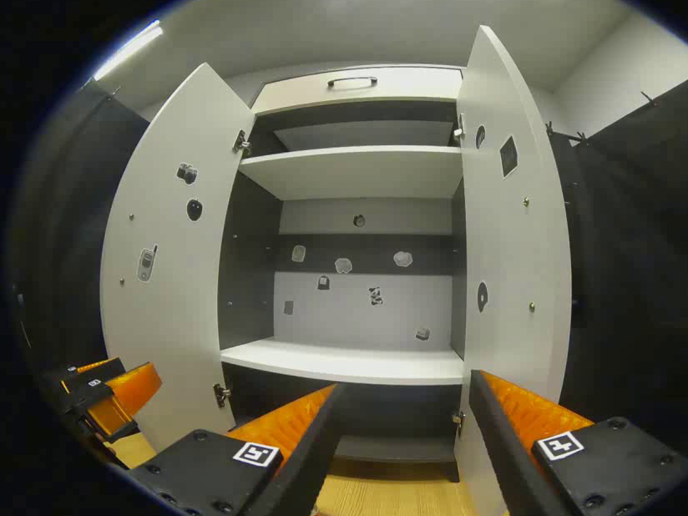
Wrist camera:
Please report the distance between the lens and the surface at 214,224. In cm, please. 48.3
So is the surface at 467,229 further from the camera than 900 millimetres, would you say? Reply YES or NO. NO
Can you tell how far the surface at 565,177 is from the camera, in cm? 84.7
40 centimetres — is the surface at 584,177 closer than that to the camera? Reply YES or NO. NO
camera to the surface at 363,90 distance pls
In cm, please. 49.1
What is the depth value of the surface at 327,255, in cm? 77.1
